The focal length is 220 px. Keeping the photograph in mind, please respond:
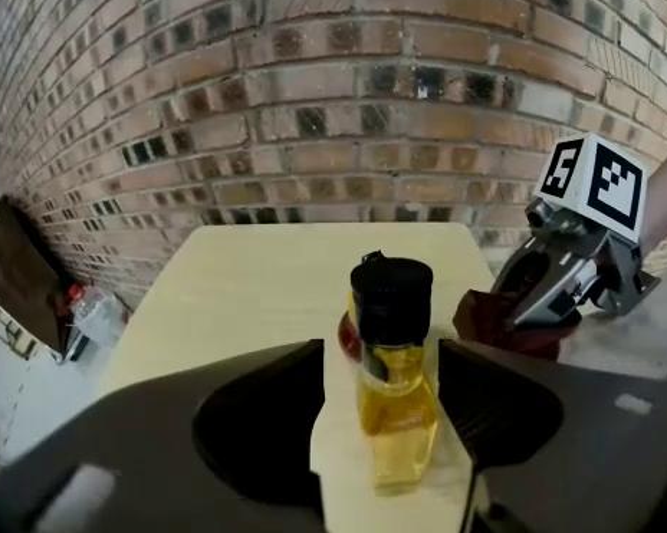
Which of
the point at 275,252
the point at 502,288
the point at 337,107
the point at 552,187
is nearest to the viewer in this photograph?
the point at 552,187

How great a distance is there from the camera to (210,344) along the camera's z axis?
11.47 inches

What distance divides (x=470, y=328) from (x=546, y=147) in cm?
37.7

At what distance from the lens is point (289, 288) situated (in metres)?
0.341

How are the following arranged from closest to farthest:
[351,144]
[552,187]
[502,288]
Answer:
[552,187] < [502,288] < [351,144]

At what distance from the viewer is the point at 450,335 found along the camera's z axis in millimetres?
249

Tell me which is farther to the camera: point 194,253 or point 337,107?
point 194,253

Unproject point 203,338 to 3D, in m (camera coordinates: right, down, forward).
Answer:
(-0.189, 0.105, 0.299)

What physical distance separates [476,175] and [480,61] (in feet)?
0.634

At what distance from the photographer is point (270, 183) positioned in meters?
0.393

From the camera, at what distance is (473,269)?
308 millimetres

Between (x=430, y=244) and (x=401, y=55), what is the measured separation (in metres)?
0.309

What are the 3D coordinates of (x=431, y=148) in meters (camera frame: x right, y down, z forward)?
(0.154, -0.191, 0.292)

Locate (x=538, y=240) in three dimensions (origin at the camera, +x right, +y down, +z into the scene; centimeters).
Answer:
(19.8, -2.1, 15.2)

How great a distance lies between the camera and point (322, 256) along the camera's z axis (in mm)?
379

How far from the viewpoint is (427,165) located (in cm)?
31.7

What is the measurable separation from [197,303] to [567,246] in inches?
18.53

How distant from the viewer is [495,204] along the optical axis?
13.46 inches

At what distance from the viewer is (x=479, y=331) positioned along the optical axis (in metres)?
0.146

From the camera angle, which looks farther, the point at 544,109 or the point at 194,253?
the point at 194,253

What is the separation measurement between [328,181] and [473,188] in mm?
272

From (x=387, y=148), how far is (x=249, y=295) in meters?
0.320
